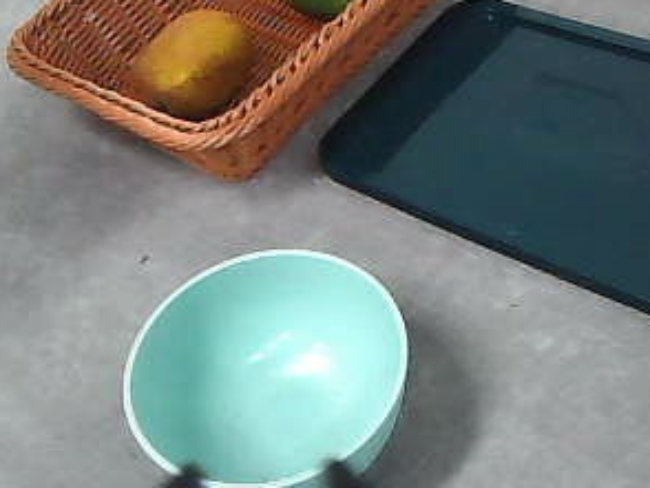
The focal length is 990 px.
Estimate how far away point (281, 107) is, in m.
0.534
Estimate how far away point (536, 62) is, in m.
0.562
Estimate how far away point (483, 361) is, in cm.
45.0
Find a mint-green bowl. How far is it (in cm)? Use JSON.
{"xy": [268, 369], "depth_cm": 45.1}
